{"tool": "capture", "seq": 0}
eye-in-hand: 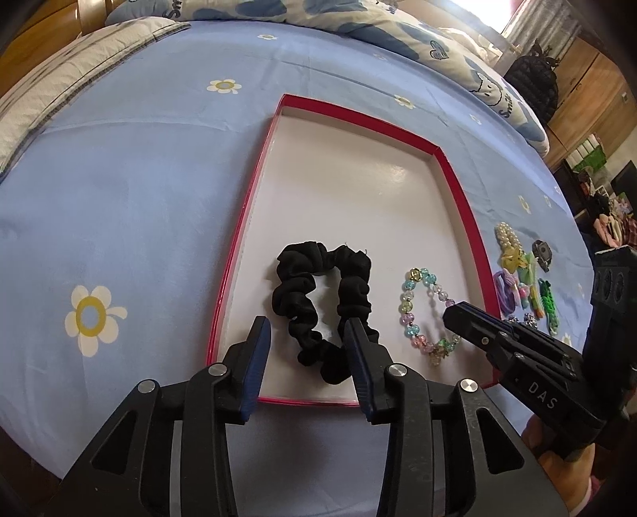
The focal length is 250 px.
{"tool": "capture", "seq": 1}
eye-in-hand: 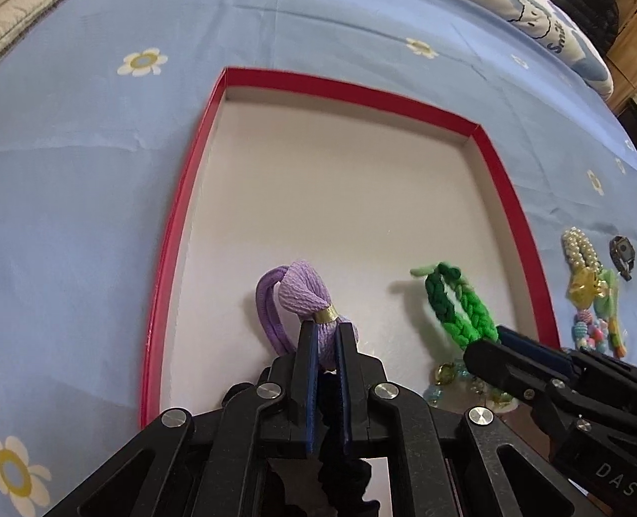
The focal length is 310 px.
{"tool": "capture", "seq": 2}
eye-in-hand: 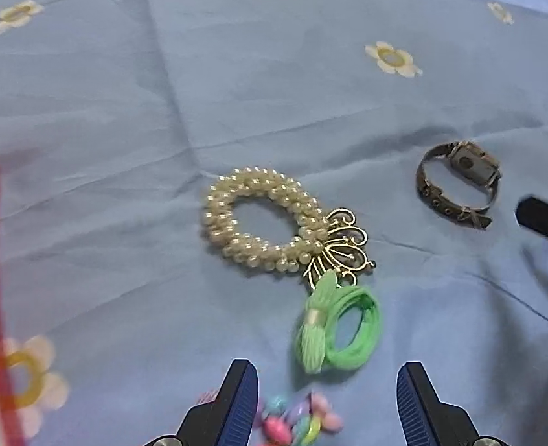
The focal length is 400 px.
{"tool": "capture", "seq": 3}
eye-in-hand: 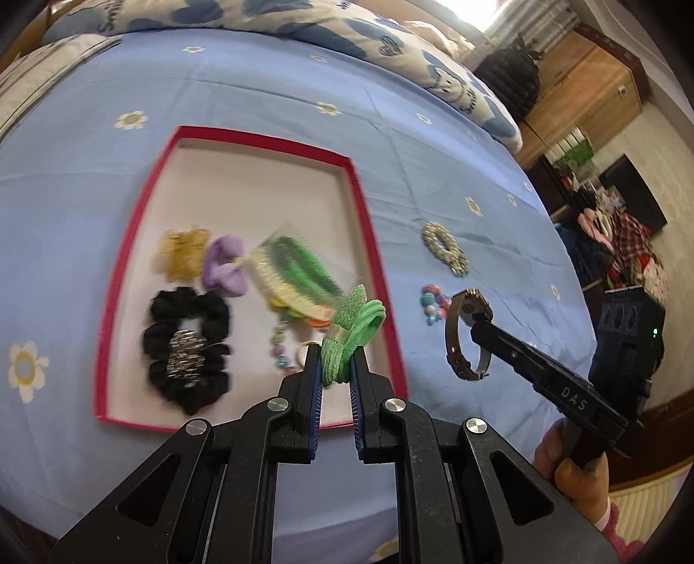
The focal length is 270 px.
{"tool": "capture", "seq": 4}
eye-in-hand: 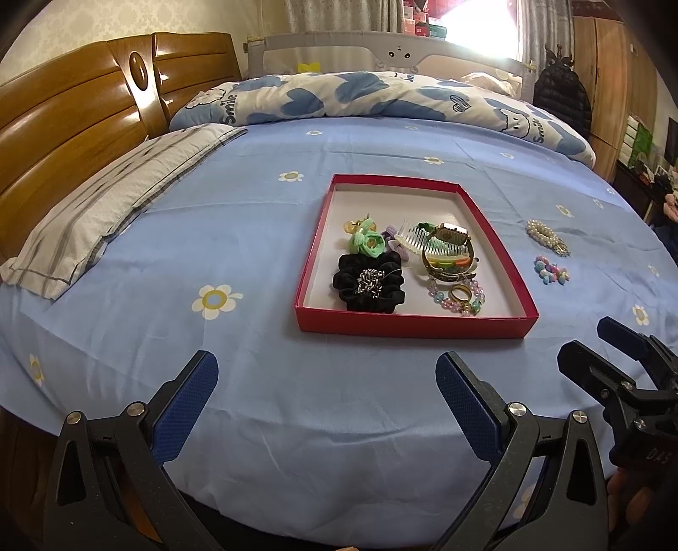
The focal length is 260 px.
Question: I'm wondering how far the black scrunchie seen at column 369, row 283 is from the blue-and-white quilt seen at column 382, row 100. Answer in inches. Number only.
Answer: 33.6

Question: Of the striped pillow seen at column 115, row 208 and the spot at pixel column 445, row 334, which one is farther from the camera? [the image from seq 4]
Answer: striped pillow seen at column 115, row 208

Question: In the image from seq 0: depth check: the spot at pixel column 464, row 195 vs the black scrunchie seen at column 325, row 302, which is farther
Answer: spot at pixel column 464, row 195

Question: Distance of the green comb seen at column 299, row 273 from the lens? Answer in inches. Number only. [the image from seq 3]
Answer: 8.5

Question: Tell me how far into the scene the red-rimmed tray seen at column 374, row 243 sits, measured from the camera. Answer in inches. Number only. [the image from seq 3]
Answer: 9.7

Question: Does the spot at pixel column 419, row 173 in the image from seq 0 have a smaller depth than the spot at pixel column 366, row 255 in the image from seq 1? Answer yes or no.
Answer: no

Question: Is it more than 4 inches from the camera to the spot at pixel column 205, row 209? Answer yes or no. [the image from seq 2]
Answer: yes

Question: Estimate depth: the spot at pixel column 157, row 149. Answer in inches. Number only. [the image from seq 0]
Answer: 7.0

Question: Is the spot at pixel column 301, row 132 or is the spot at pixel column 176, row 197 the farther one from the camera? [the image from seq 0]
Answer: spot at pixel column 301, row 132

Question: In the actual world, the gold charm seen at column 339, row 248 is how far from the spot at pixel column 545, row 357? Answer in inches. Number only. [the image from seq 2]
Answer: 5.6

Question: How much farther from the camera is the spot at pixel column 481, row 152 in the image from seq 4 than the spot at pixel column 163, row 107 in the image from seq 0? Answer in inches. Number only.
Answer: 14.6

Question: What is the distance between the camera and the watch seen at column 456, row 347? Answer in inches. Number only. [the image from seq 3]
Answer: 6.1

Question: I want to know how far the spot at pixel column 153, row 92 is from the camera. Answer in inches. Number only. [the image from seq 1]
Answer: 7.2

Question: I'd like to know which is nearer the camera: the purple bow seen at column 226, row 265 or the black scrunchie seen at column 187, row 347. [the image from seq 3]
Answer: black scrunchie

